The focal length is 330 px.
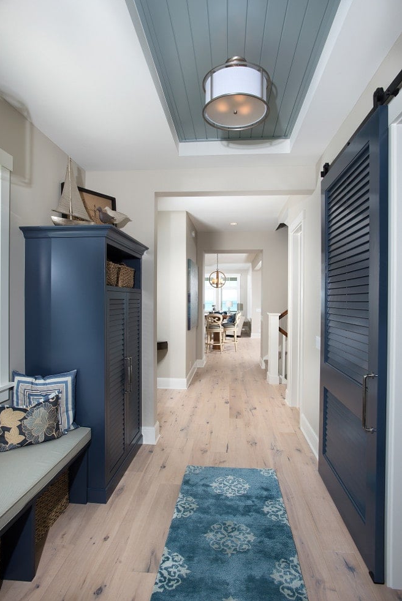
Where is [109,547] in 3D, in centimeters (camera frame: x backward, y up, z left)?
(-183, -136, 50)

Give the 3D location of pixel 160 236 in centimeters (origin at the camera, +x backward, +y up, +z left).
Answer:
(-516, 99, 62)

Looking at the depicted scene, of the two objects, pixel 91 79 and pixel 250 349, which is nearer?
pixel 91 79

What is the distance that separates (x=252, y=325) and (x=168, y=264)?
8070 millimetres

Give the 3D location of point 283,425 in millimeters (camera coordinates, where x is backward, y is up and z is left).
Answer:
(-3662, -1368, -905)

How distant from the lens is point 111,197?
9.84 feet

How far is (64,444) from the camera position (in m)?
1.92

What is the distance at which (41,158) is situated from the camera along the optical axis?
2.39 m

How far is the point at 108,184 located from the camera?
123 inches

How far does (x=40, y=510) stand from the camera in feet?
6.07

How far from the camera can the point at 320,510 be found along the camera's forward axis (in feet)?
7.12

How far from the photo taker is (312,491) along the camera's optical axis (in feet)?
7.79

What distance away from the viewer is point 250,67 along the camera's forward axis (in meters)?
1.68

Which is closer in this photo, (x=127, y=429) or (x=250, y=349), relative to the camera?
(x=127, y=429)

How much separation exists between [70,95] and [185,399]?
374 centimetres

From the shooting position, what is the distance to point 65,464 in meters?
1.80

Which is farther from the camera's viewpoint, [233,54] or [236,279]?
[236,279]

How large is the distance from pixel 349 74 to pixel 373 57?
5.5 inches

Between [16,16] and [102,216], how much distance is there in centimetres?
136

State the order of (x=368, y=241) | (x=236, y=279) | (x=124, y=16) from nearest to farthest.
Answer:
1. (x=124, y=16)
2. (x=368, y=241)
3. (x=236, y=279)

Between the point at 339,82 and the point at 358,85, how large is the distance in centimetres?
13

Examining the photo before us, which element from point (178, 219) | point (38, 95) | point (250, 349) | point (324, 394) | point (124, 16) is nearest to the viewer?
point (124, 16)

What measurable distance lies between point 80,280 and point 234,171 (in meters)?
1.71
